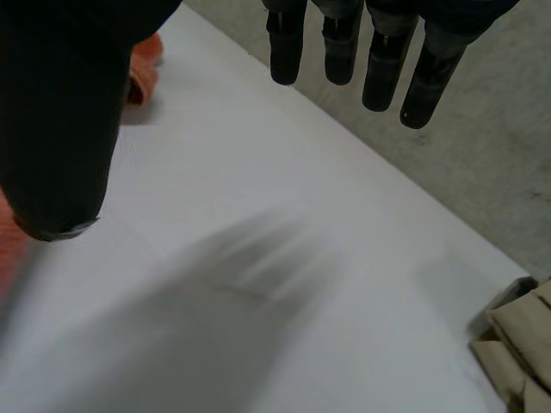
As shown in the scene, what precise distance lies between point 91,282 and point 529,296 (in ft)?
1.15

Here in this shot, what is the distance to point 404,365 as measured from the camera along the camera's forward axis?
260 mm

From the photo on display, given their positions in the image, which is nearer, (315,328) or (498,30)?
(315,328)

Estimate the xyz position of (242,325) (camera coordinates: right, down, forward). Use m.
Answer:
(-0.019, 0.078, 0.217)

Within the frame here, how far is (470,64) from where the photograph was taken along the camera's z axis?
0.55m

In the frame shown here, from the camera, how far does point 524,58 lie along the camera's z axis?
51.5cm

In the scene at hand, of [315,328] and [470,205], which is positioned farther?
[470,205]

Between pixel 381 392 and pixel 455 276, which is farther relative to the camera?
pixel 455 276

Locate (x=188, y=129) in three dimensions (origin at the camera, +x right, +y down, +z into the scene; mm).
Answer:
(-91, -80, 365)

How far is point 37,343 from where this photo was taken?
0.511ft

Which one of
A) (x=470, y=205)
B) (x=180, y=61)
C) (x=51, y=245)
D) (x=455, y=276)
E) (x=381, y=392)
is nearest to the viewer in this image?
(x=51, y=245)

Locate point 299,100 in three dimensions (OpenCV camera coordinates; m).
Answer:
(0.053, -0.206, 0.676)

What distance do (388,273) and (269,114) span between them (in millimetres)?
296

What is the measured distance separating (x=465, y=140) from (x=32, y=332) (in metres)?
0.64

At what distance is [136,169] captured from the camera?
278 mm

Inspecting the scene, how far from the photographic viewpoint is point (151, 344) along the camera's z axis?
0.593ft

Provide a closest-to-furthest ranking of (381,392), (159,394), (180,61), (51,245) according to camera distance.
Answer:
(159,394) < (51,245) < (381,392) < (180,61)

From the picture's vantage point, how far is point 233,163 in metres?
0.36

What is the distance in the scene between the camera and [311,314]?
0.25 meters

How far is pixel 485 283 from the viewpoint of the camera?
44.6 centimetres

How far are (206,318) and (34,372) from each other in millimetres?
88

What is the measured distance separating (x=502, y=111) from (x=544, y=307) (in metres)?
0.38

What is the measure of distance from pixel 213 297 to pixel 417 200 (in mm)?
450
